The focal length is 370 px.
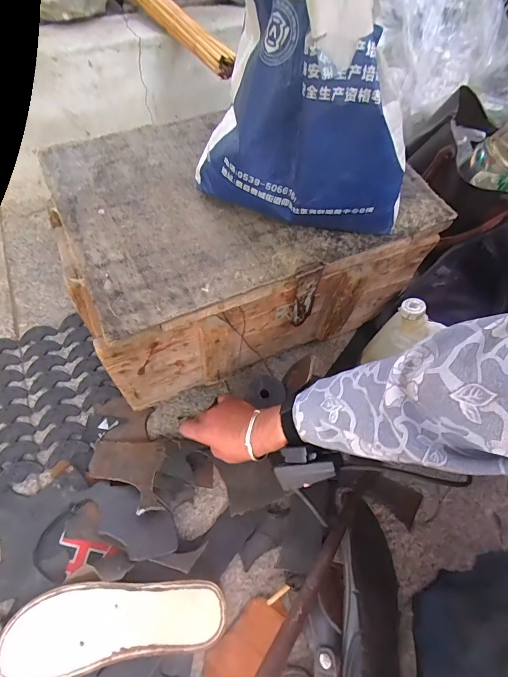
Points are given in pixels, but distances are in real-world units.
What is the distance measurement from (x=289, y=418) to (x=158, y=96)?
2.356ft

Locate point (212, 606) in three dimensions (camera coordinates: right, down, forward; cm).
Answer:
(-4.8, 30.9, 42.2)

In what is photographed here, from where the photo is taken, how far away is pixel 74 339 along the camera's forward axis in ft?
2.007

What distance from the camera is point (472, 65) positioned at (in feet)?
2.145

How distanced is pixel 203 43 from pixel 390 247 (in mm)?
476

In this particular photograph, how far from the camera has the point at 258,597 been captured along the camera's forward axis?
1.478 ft

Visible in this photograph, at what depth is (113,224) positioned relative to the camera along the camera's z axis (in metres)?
0.445

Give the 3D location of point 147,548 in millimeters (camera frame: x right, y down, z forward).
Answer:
(-128, 254, 443)

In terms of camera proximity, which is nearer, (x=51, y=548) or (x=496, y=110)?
(x=51, y=548)

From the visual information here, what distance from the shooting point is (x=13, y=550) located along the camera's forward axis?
456mm

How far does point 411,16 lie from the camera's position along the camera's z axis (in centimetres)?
65.5

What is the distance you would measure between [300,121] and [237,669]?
0.588 metres

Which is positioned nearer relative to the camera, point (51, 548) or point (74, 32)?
point (51, 548)

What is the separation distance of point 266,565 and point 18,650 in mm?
282

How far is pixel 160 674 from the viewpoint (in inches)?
15.97

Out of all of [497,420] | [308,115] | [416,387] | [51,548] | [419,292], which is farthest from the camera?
[419,292]

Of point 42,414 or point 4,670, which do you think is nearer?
point 4,670

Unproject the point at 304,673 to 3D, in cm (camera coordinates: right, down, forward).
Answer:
(5.6, 37.6, 41.1)

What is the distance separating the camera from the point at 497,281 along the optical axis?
1.993ft

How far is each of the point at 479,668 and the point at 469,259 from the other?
1.674ft

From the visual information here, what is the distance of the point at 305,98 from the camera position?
32.3 cm

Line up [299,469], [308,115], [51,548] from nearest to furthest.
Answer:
[308,115], [299,469], [51,548]

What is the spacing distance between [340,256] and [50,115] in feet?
2.086
